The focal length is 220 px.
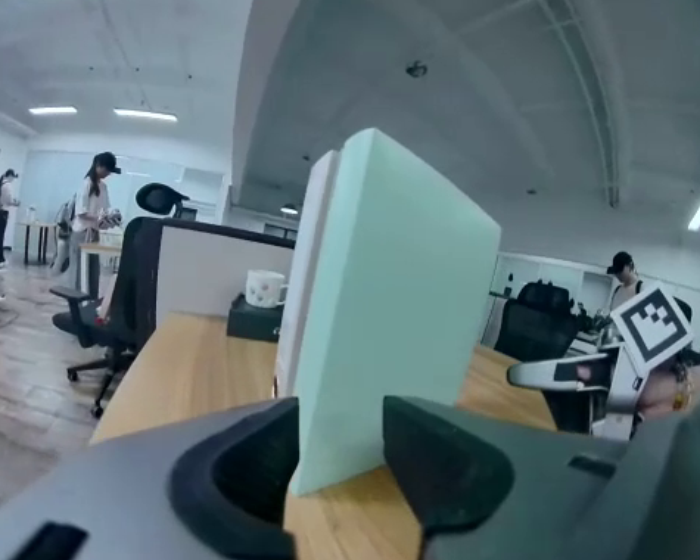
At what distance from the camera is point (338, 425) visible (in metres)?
0.162

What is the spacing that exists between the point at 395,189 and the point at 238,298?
1.658 ft

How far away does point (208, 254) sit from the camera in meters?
0.537

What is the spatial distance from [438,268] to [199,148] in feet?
16.970

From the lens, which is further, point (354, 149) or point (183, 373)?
point (183, 373)

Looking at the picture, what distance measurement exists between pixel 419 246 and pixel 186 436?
0.599 ft

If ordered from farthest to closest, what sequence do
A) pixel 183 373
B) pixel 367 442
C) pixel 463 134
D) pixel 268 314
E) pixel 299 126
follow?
pixel 299 126, pixel 463 134, pixel 268 314, pixel 183 373, pixel 367 442

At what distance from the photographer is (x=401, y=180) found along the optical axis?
157mm

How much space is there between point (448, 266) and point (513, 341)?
1493mm

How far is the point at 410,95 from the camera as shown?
2.475 m

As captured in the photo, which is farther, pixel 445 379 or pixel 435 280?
pixel 445 379

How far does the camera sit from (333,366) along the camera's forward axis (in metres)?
0.151

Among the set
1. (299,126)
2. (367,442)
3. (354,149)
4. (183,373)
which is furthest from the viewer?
(299,126)

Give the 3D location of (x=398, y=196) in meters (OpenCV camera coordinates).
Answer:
(0.036, -0.062, 0.158)

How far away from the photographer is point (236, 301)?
508 millimetres

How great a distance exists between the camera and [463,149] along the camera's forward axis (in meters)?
3.264

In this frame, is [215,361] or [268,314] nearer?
[215,361]

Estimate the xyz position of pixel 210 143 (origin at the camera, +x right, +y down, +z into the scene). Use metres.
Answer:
(-2.623, -2.635, 3.427)

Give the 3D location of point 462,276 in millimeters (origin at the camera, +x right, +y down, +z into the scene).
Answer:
(119, -5, 223)

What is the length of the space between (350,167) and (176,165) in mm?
5197

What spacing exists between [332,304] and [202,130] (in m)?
4.728

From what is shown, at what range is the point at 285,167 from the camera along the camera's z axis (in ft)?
15.542

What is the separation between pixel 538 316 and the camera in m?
1.191
